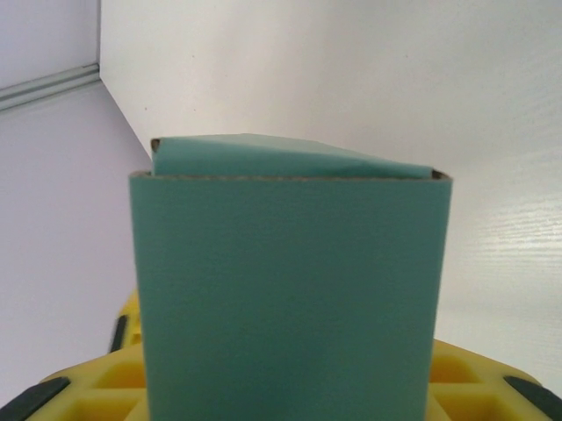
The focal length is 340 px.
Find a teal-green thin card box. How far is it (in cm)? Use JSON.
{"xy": [290, 253], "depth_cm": 5.1}
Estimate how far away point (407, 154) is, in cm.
25.8
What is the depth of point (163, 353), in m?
0.05
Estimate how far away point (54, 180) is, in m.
0.68
